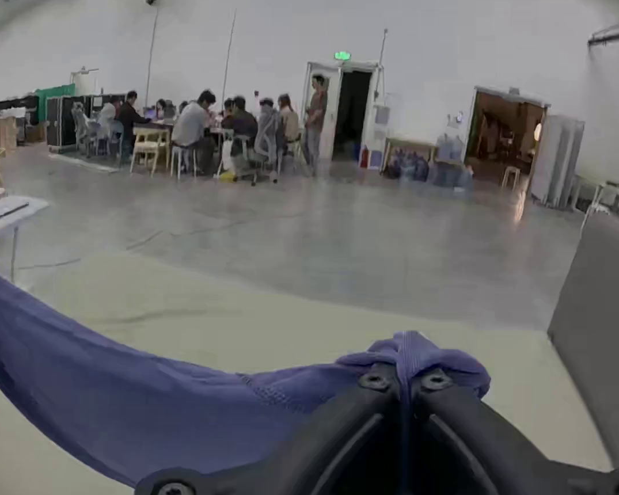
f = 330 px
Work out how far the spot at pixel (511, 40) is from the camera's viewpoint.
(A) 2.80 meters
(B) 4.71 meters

(B) 4.71 meters

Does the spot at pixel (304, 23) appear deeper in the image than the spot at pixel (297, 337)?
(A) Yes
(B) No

(A) Yes

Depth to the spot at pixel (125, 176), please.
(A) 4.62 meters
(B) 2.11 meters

(A) 4.62 meters

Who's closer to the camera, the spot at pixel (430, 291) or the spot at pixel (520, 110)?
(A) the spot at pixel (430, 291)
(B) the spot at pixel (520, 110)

(A) the spot at pixel (430, 291)

